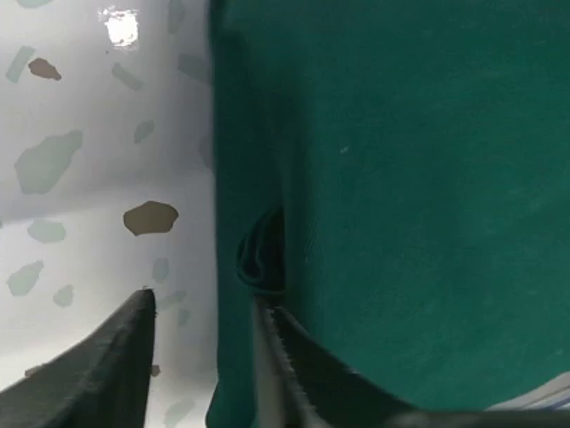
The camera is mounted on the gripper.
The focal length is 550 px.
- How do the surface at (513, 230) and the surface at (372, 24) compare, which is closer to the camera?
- The surface at (372, 24)
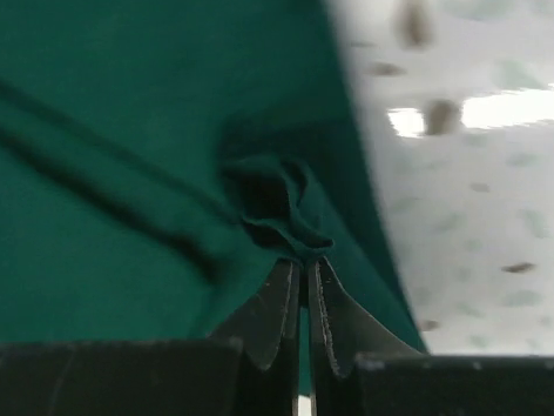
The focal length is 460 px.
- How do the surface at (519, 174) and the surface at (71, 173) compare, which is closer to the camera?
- The surface at (519, 174)
